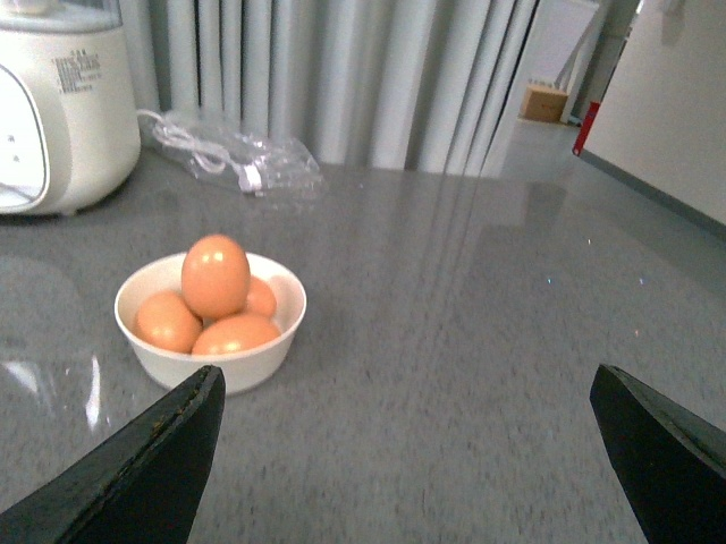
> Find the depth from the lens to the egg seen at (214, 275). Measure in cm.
Maybe 27.4 centimetres.
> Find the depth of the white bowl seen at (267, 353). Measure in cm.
Maybe 26.6 centimetres.
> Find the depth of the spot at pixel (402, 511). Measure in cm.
Maybe 24.0 centimetres.
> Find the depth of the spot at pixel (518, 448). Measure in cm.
Maybe 28.8 centimetres.
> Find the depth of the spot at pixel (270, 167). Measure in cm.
Maybe 55.0 centimetres.
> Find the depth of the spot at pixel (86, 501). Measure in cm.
Maybe 6.2 centimetres.
